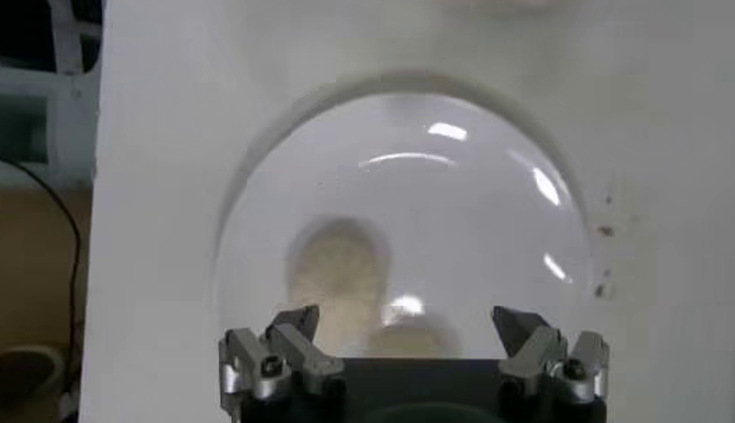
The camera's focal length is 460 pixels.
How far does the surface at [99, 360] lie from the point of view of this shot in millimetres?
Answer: 376 mm.
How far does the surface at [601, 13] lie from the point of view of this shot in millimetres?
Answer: 421 mm.
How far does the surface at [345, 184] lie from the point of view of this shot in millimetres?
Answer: 386 mm.
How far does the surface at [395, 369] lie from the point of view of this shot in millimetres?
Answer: 162 mm.
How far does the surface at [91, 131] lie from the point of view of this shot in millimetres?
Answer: 878 mm.
